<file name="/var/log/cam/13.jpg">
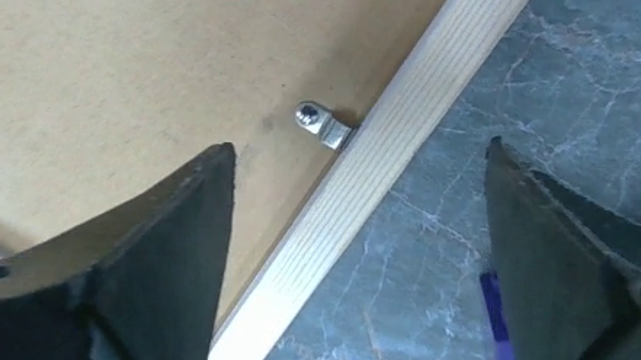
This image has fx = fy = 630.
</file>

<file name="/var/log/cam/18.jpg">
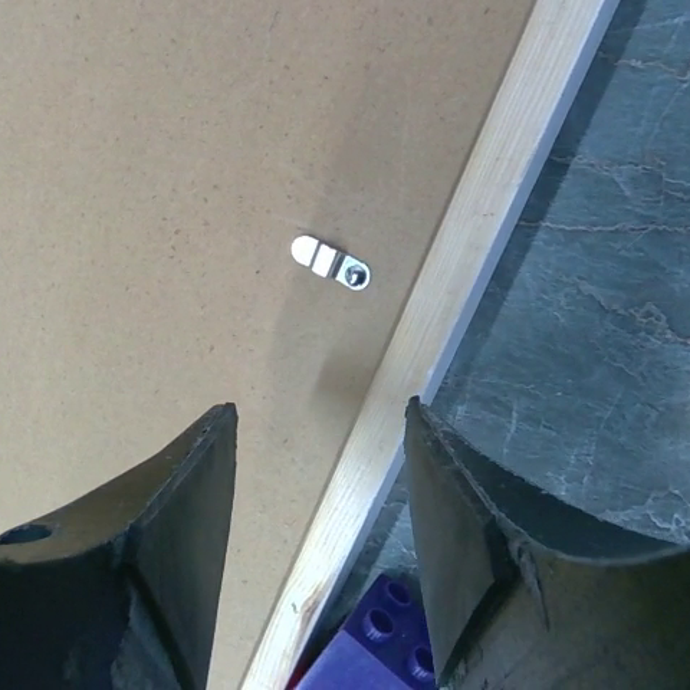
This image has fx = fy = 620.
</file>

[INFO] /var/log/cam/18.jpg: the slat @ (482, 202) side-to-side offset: 4 centimetres right.
